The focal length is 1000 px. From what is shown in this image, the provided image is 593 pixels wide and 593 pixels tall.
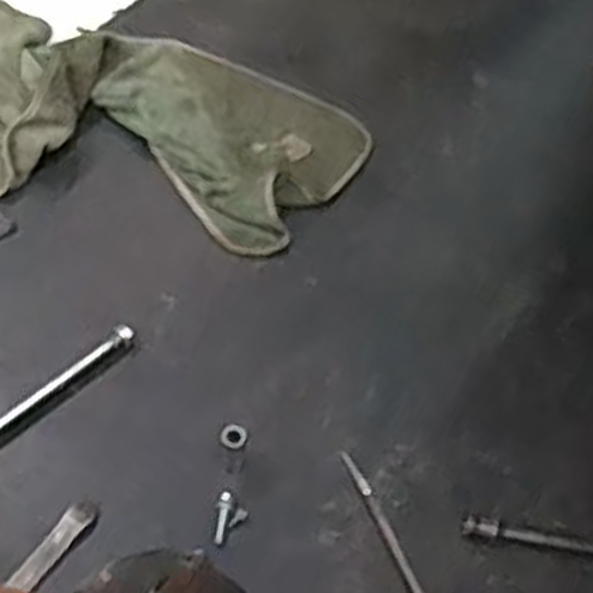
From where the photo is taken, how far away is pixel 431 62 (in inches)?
44.10

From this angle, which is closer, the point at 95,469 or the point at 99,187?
the point at 95,469

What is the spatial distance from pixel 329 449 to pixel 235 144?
33.6 cm

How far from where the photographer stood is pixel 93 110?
1029 mm

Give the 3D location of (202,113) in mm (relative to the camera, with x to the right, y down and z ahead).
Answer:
(-97, -190, 1043)

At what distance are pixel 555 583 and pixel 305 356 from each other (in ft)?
0.960

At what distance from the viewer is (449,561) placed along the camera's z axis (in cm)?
82.9

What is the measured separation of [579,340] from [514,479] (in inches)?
6.22

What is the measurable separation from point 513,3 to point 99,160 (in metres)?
0.526

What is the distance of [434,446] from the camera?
2.907ft

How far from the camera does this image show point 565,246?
1.002 meters

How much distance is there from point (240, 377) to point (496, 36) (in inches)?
20.65

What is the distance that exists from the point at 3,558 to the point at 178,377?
0.688ft

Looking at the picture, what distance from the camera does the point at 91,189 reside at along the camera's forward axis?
0.990 metres

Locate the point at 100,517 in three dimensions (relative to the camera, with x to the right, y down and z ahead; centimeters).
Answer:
(-16.2, 18.3, 83.7)

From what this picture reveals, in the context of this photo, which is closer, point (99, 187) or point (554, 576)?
point (554, 576)

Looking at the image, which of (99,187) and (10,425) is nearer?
(10,425)

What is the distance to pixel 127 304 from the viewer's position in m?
0.926

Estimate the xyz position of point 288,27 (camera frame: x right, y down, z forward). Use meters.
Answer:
(-0.009, -0.305, 1.136)

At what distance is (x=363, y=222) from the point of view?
1010mm

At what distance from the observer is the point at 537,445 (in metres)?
0.891

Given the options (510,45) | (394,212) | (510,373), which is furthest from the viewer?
(510,45)

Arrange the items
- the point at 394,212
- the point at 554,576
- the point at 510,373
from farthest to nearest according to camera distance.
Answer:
the point at 394,212 > the point at 510,373 > the point at 554,576
